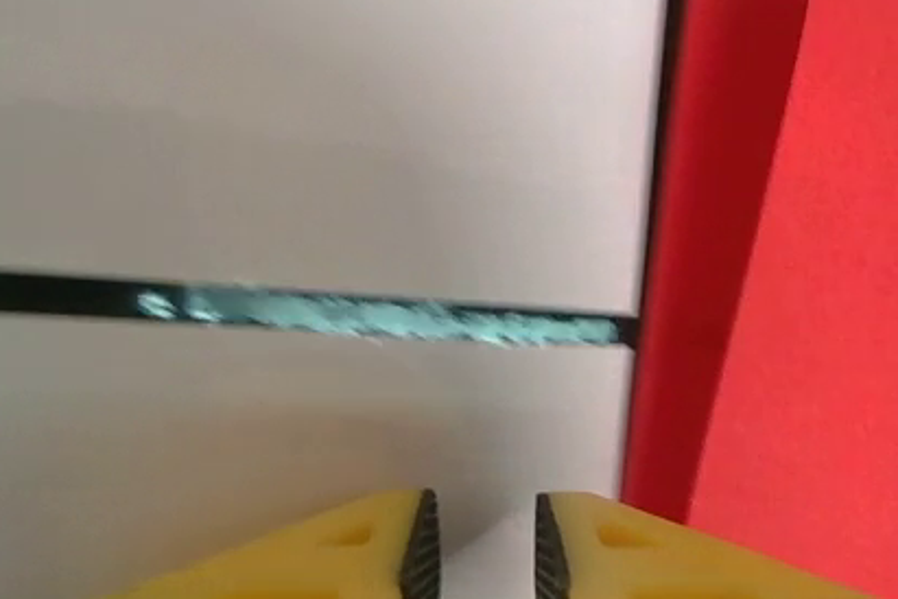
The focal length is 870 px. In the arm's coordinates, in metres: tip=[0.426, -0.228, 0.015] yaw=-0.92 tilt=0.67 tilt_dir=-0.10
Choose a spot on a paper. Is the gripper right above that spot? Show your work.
Paper: at (894, 300)
Where the gripper would land: (464, 515)
Offset right in the picture ~ 0.068 m
Offset up in the picture ~ 0.022 m
Picture right, in the arm's axes = (cos(yaw), sin(yaw)) = (cos(-0.92), sin(-0.92)) = (0.606, -0.796)
Picture up, in the arm's axes = (-sin(yaw), cos(yaw)) = (0.796, 0.606)
Move = offset right * picture right + offset up * picture up = 0.068 * (0.606, -0.796) + 0.022 * (0.796, 0.606) = (0.059, -0.041) m
Goal = tip + move = (0.426, -0.228) + (0.059, -0.041) = (0.485, -0.269) m
Length of the move = sqrt(0.059**2 + (-0.041)**2) = 0.072 m
Lined up (within 0.02 m)? 0.072 >= 0.02, so no
